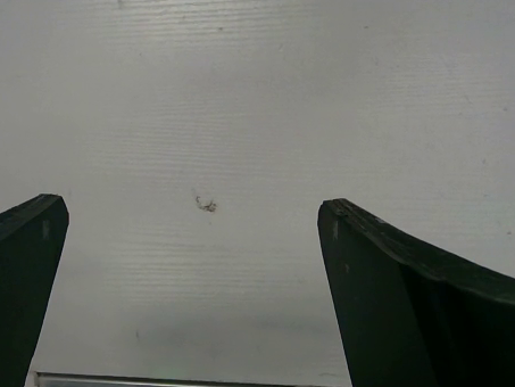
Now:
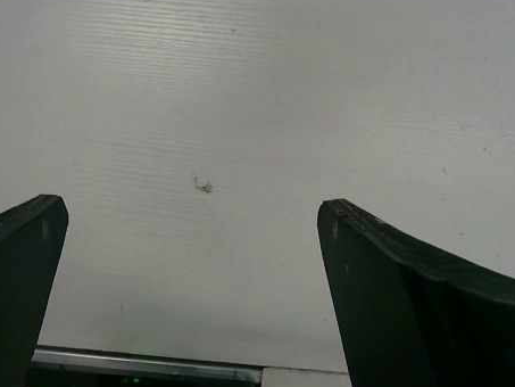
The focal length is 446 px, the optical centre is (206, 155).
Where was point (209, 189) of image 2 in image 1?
[213, 208]
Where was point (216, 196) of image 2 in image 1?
[221, 215]
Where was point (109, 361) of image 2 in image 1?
[133, 385]
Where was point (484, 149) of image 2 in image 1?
out of view
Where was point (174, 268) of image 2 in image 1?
[186, 291]
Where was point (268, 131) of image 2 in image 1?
[272, 138]
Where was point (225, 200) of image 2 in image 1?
[232, 218]
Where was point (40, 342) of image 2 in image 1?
[64, 370]
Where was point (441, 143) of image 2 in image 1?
[479, 131]
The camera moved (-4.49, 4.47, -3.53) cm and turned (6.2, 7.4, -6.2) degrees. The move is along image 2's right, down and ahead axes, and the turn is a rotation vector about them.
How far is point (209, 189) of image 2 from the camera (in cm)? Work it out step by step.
Match in image 1: (213, 208)
Lens distortion: small
Without the rotation = (213, 208) rotated by (-6.2, -7.4, 6.2) degrees = (146, 256)
Shift in y = 256 − 189 = 67 px
Pixels from centre = 256 − 155 = 101 px
Depth = (focal length × move down − pixels from centre × move ahead) ÷ shift = (446 × 4.47 − 101 × (-3.53)) ÷ 67 = (1993.62 − (-356.53)) ÷ 67 = 2350.15 ÷ 67 = 35.1 cm
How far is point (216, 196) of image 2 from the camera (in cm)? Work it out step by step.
Match in image 1: (221, 215)
Lens distortion: small
Without the rotation = (221, 215) rotated by (-6.2, -7.4, 6.2) degrees = (154, 264)
Shift in y = 264 − 196 = 68 px
Pixels from centre = 264 − 155 = 109 px
Depth = (focal length × move down − pixels from centre × move ahead) ÷ shift = (446 × 4.47 − 109 × (-3.53)) ÷ 68 = (1993.62 − (-384.77)) ÷ 68 = 2378.39 ÷ 68 = 35.0 cm
